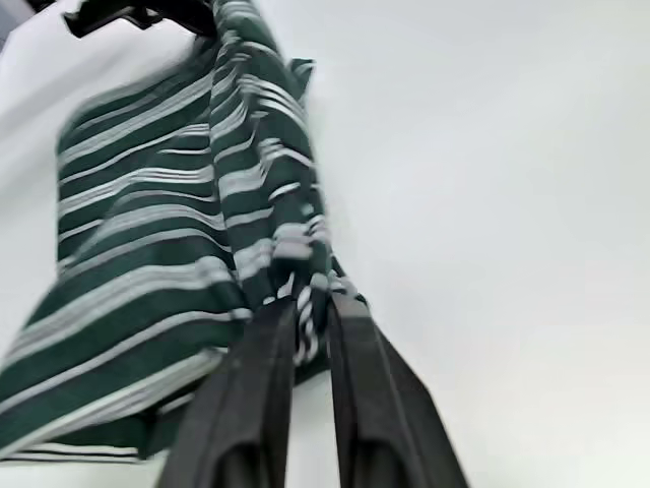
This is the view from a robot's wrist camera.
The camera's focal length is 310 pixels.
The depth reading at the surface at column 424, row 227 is 159 mm.
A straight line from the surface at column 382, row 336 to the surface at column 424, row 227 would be 101 mm long.
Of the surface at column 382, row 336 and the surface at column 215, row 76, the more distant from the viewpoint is the surface at column 215, row 76.
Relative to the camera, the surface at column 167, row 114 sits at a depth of 231 mm.
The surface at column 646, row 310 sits 118 mm from the camera.
